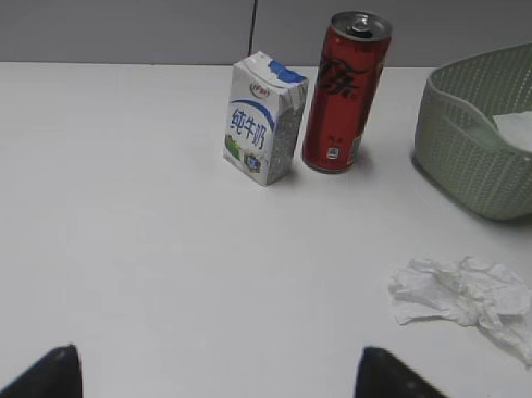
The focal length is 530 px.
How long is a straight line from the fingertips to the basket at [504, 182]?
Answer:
Around 425 mm
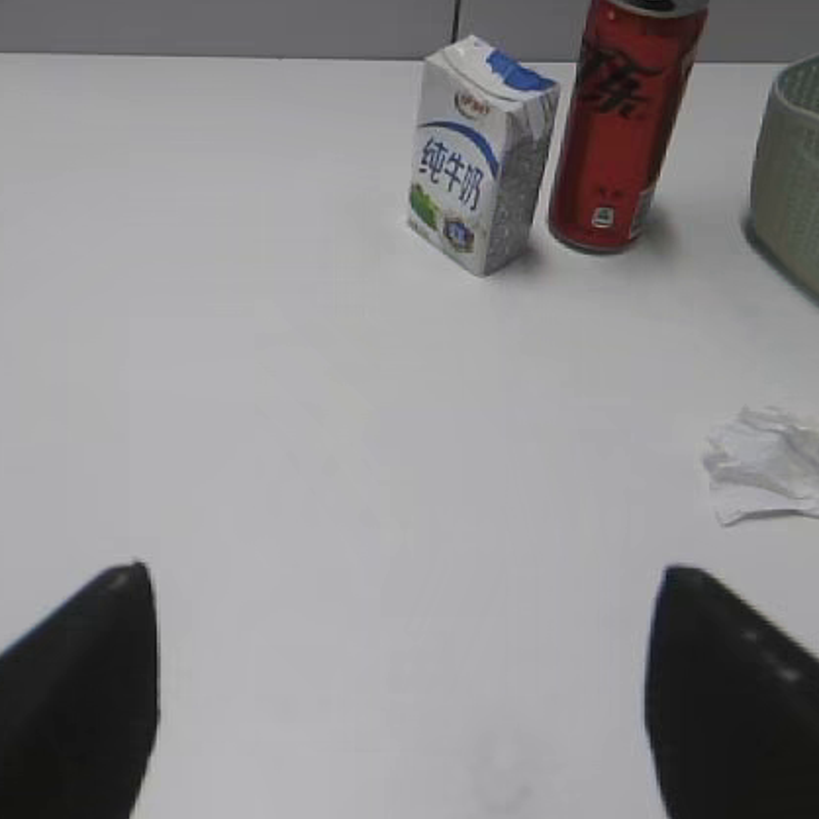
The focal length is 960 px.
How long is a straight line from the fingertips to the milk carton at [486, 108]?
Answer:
Around 367 mm
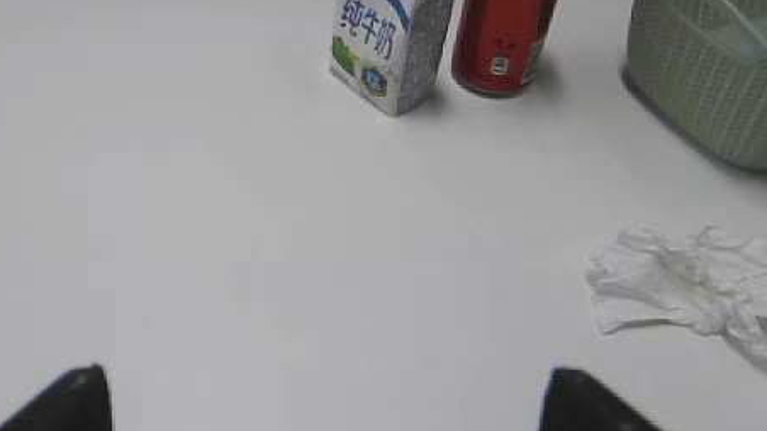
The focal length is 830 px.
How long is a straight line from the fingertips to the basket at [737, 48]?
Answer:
Around 416 mm
